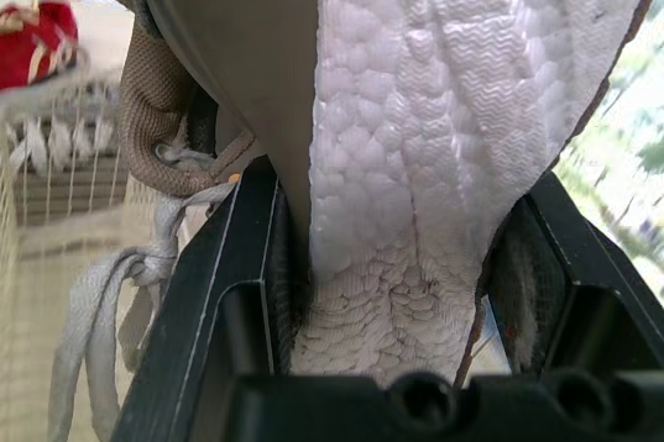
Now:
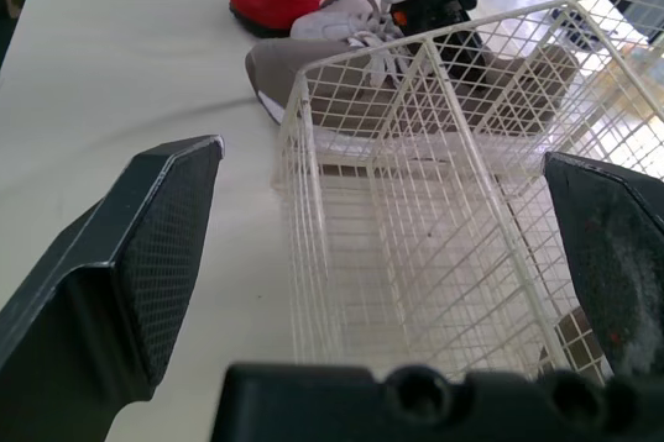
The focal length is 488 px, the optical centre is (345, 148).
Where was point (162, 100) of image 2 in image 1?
out of view
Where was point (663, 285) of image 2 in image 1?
on the gripper
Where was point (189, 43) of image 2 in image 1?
out of view
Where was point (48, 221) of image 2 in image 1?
out of view
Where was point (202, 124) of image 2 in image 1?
out of view
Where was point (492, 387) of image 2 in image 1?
on the gripper
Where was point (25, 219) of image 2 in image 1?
out of view
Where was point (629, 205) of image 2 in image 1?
on the gripper
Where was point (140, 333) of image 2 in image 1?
on the gripper
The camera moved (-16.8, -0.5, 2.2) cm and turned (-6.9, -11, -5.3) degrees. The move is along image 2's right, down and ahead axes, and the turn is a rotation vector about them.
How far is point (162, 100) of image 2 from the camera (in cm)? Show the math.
In image 1: out of view, so can't triangulate
Estimated depth ≈ 36.1 cm
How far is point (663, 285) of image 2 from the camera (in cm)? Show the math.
In image 1: it moves with the camera, so can't triangulate
Estimated depth ≈ 6.5 cm
